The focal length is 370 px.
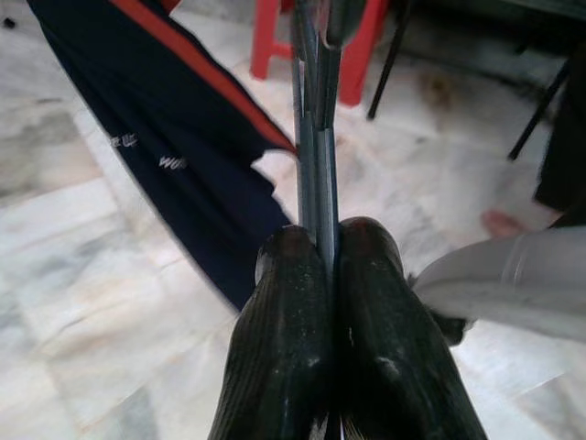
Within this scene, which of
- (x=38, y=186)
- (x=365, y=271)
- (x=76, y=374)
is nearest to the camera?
(x=365, y=271)

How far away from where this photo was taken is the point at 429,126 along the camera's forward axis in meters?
1.079

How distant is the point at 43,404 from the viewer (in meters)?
0.733

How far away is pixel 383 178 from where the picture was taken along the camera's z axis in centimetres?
100.3

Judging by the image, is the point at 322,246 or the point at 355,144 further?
the point at 355,144

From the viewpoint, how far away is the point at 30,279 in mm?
832

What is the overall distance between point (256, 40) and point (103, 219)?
24.34 inches

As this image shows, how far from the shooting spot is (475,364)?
824mm

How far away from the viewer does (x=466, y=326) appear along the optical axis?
1.606 ft

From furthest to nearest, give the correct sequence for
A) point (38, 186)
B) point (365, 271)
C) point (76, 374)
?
point (38, 186) → point (76, 374) → point (365, 271)

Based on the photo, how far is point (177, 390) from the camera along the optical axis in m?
0.761

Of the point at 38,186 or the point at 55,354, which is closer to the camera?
the point at 55,354

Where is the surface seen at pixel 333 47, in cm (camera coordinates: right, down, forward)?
(0.7, -3.2, 6.8)

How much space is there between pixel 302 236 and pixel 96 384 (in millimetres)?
859

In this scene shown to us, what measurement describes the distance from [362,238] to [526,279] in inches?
12.90

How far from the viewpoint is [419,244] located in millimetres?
927

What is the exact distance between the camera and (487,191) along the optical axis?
99.9 centimetres

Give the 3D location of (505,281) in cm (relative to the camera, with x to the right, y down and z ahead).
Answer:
(20.0, 6.1, 35.5)

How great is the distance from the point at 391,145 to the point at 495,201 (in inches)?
12.44

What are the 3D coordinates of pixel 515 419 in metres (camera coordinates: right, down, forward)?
(0.465, 0.431, 0.789)

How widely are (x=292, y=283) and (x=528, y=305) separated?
13.96 inches

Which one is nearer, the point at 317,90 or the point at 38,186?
the point at 317,90

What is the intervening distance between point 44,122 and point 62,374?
25.84 inches
